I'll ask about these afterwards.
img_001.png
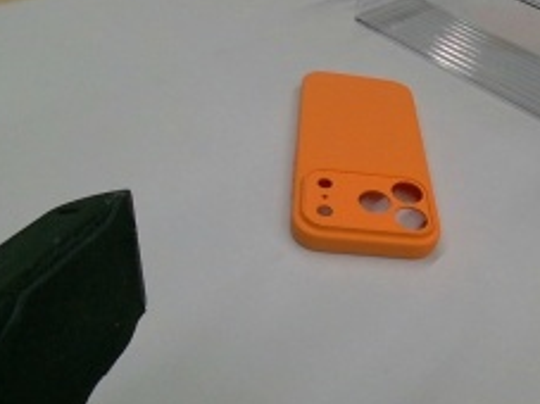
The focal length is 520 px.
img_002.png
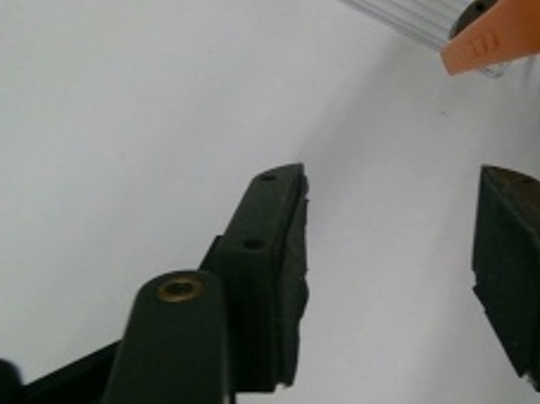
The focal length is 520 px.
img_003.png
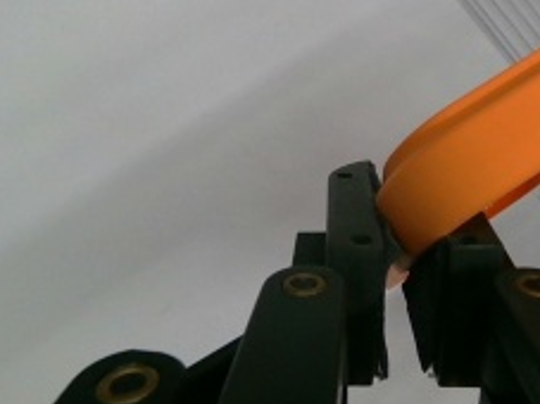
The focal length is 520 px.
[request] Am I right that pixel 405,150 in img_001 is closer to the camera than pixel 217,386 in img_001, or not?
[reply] No.
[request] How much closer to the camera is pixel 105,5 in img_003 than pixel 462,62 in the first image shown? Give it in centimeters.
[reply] 13.7 cm.
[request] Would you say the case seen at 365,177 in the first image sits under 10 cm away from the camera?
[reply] No.
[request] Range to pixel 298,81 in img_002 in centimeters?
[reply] Approximately 30.8 cm.
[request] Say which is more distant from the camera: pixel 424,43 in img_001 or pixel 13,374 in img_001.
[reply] Pixel 424,43 in img_001.
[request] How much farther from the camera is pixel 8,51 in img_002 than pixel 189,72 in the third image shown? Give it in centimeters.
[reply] 4.6 cm.
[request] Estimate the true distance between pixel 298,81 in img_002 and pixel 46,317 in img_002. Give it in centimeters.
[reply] Approximately 17.9 cm.
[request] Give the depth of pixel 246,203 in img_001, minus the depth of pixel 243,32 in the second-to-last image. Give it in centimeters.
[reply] -4.7 cm.
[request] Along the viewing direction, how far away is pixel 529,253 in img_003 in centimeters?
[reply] Approximately 26.2 cm.
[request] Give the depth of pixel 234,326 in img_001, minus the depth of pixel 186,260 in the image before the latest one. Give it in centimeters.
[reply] -4.5 cm.
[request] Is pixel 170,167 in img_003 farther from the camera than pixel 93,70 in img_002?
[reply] No.
